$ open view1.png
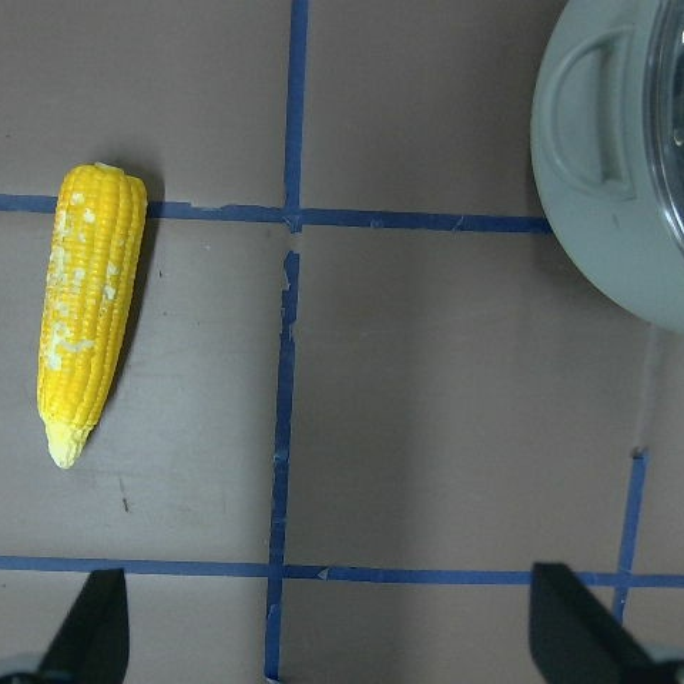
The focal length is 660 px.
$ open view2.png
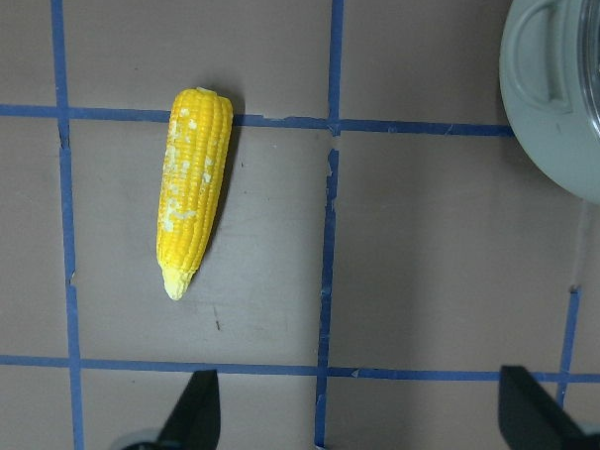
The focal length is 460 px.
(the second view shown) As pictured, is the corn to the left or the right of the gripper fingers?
left
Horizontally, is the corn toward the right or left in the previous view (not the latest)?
left
